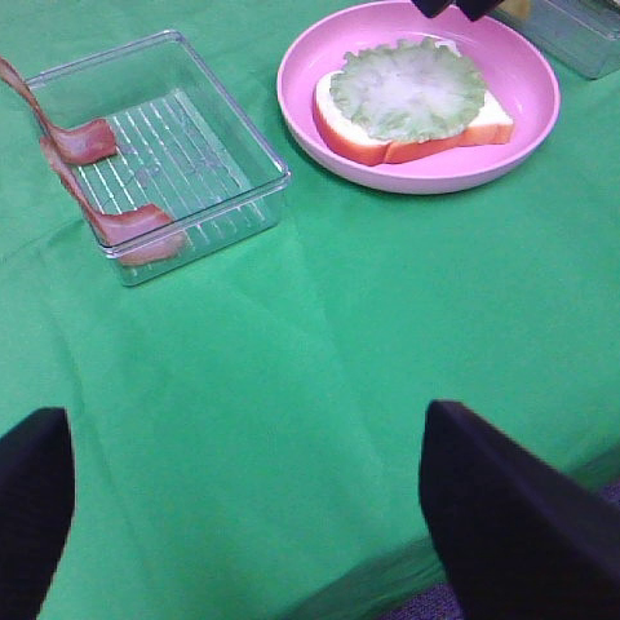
Which way should the end effector shift to line up with the bacon at (82, 145), left or right?
A) right B) left
B
